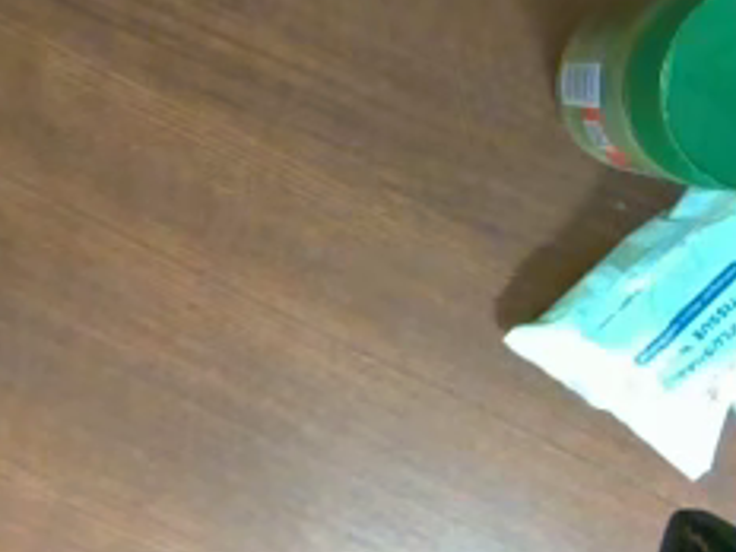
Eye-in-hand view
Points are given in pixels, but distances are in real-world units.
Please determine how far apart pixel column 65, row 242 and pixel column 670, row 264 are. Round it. Estimated: 22 centimeters.
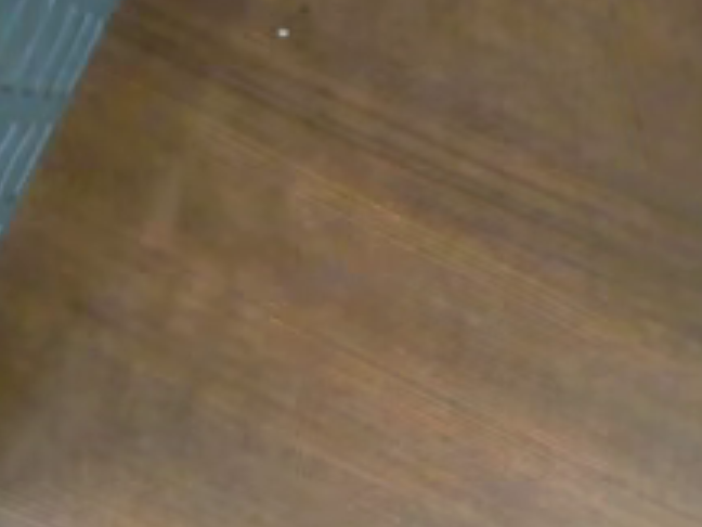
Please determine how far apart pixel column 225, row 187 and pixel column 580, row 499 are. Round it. Estimated: 18 centimeters.
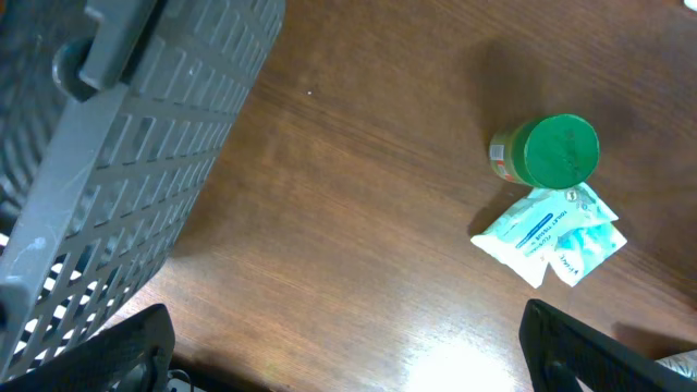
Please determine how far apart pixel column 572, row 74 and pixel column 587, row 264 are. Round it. Estimated: 20 centimeters.
